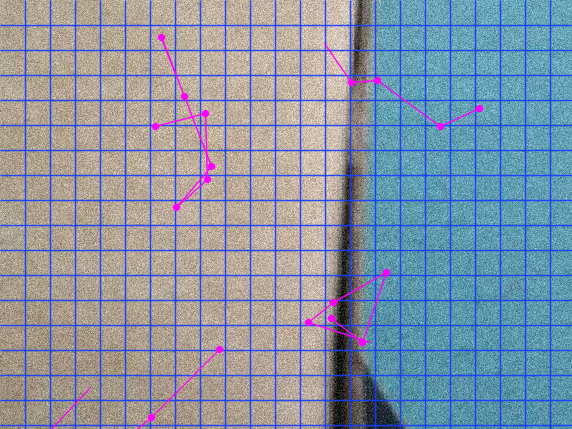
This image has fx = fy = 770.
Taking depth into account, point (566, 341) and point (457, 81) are 11 centimetres apart.
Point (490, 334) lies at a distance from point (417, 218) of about 5 centimetres.
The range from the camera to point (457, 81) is 31 centimetres.
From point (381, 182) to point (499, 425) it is 10 centimetres.
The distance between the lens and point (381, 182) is 29 centimetres.
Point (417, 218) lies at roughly 29 centimetres from the camera.
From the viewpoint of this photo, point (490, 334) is 27 centimetres away.
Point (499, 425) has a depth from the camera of 26 centimetres.
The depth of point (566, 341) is 27 centimetres.
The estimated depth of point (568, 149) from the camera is 31 centimetres.
